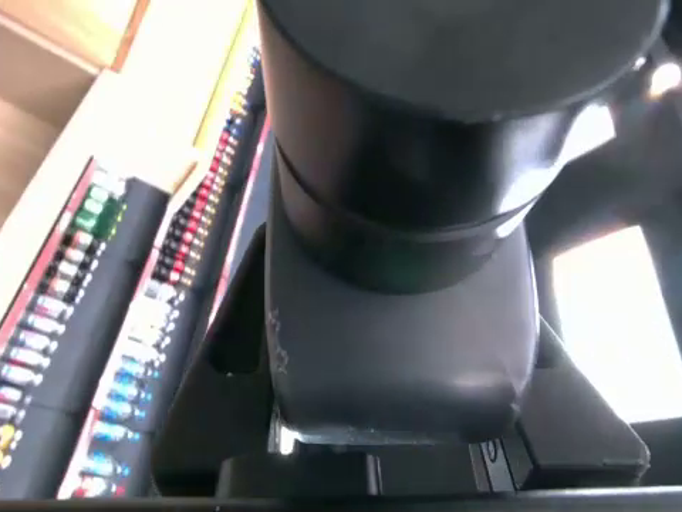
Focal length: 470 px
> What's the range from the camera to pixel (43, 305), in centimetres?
Approximately 224.4 centimetres
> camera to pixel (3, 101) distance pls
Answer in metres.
Approximately 0.626 metres
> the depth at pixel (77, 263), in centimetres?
Approximately 237.2 centimetres
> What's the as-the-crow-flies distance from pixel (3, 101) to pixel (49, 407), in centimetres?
Approximately 209.2 centimetres
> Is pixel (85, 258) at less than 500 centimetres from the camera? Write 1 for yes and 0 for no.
1
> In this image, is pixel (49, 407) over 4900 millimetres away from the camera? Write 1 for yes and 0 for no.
0
